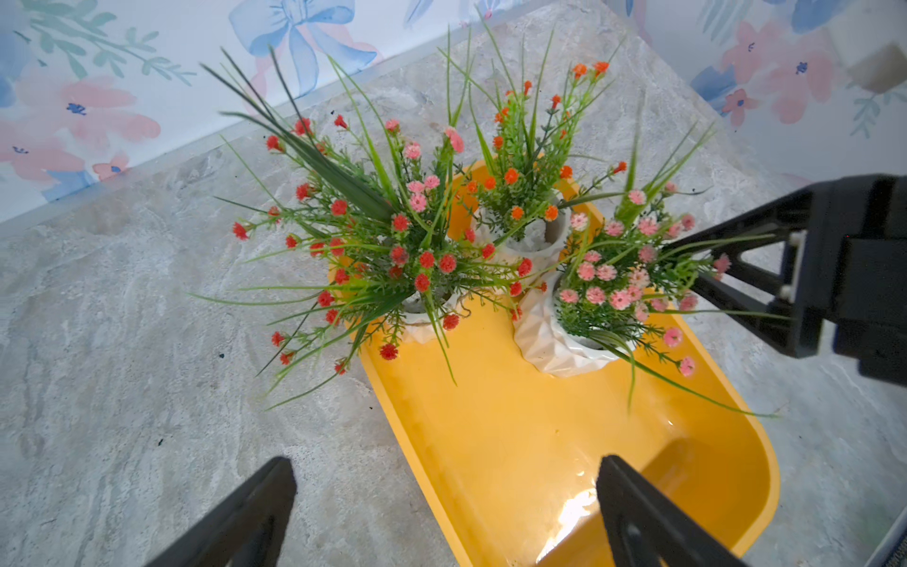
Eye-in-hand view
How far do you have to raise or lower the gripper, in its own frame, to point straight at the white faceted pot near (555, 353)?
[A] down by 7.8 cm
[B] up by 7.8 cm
A
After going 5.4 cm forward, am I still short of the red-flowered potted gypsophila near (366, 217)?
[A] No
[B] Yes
B
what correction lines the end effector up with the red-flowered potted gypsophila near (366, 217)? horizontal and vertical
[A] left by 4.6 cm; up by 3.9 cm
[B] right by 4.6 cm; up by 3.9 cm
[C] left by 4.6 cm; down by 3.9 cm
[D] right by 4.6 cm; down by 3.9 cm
A
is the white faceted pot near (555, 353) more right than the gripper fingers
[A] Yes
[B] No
A
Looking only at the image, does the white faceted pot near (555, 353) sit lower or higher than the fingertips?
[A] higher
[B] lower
A
